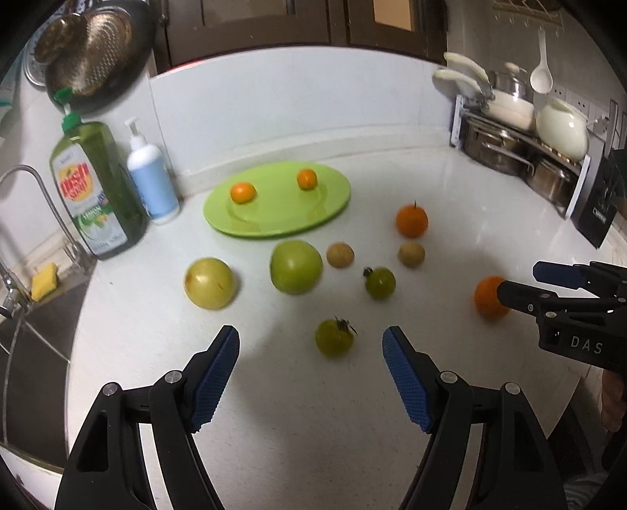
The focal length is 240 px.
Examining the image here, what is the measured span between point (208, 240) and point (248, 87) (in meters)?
0.29

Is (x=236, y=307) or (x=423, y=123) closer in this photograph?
(x=236, y=307)

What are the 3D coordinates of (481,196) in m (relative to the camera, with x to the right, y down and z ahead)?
(0.322, -0.133, 0.358)

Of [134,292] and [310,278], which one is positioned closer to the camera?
[310,278]

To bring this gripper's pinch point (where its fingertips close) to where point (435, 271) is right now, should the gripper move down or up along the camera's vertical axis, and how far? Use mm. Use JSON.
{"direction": "up", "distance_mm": 30}

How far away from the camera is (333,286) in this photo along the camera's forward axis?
236 millimetres

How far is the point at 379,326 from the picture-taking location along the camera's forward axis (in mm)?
200

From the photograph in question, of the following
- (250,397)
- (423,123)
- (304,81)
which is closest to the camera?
(250,397)

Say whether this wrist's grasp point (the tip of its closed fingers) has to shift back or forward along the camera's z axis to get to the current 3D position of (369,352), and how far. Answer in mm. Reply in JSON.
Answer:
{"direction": "forward", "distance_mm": 53}

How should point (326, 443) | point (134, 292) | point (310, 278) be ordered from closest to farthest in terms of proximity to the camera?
1. point (326, 443)
2. point (310, 278)
3. point (134, 292)

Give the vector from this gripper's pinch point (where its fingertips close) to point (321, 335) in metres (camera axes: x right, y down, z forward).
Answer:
(0.009, 0.016, 0.043)

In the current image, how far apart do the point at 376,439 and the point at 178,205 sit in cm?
42.3

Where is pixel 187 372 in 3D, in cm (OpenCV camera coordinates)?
(-4.5, 3.9, 7.4)

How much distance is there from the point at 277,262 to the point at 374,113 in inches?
17.99

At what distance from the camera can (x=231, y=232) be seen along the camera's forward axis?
0.915 ft

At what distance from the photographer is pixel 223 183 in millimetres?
383

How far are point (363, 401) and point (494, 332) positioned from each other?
14.6cm

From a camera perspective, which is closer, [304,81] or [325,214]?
[325,214]

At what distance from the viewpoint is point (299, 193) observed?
1.193 feet

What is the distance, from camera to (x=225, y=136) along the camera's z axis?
0.38 m

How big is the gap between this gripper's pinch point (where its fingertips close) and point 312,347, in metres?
0.07

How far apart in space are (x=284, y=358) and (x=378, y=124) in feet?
1.74

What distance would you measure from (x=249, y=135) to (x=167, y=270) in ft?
0.95

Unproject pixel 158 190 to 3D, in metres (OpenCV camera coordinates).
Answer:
(-0.239, -0.119, 0.309)

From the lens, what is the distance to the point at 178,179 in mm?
383

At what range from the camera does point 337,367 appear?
6.98 inches

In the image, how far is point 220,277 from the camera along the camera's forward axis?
203 mm
